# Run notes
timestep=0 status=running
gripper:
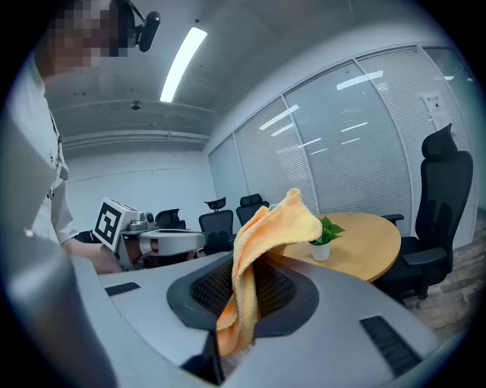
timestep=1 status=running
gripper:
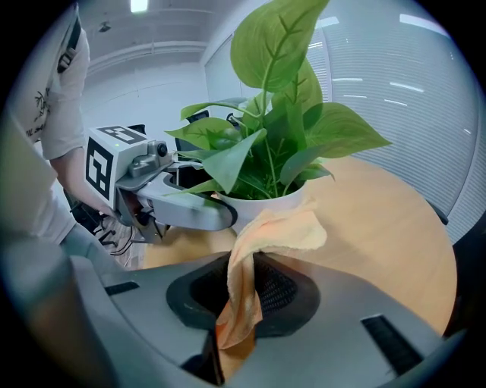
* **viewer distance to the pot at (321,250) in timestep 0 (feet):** 1.4
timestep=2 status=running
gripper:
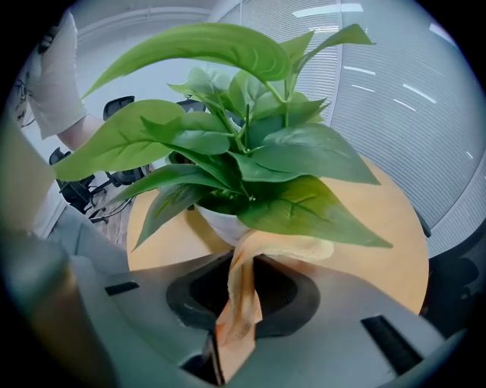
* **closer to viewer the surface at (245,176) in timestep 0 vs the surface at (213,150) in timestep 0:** surface at (245,176) in timestep 0
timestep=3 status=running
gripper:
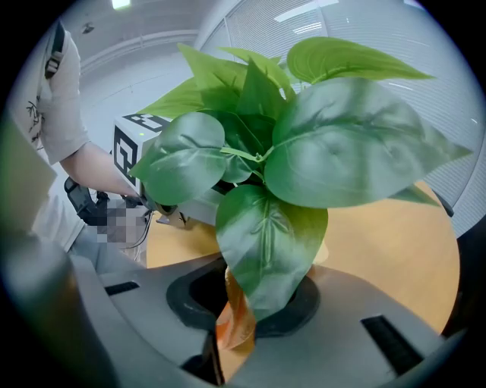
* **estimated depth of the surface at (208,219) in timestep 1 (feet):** 0.3
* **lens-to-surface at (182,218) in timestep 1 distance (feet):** 0.3
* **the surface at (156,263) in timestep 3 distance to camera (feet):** 0.5
